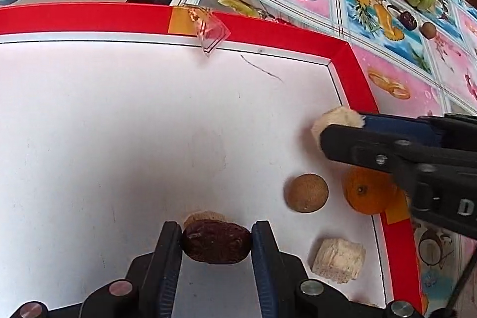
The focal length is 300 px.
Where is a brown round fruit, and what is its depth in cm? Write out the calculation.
Location: (306, 192)
Endpoints: (306, 173), (306, 213)
Span in the image = 213 - 173 = 40 px
Physical span ~ 2.2 cm
Distance = focal length * physical span / span in the image = 300 * 2.2 / 40 = 16.5 cm
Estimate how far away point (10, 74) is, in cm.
14.7
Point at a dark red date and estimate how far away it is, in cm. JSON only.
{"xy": [216, 241], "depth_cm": 11.5}
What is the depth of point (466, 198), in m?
0.070
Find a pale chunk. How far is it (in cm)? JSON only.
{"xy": [338, 258], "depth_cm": 14.0}
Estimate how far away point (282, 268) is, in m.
0.089
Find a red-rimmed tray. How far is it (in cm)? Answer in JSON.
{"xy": [73, 18], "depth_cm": 15.5}
